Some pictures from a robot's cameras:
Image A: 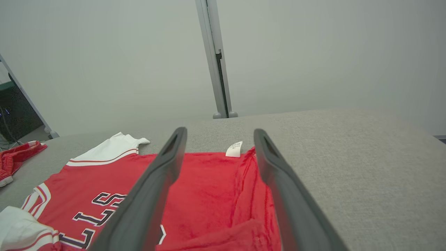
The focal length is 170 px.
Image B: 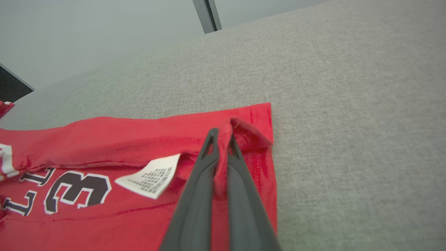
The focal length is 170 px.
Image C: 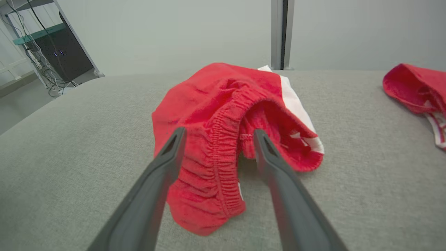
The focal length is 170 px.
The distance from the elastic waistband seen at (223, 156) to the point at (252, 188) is 6.5 cm.
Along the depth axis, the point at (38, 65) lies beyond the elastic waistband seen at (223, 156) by 149.0 cm.
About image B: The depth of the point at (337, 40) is 18.8 cm.
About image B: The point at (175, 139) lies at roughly 13.4 cm from the camera.
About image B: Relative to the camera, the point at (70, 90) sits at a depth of 33.0 cm.
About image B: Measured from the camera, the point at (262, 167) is 12.0 cm away.
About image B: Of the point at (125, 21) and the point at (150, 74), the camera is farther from the point at (125, 21).
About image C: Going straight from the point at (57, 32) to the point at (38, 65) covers 39.3 cm.
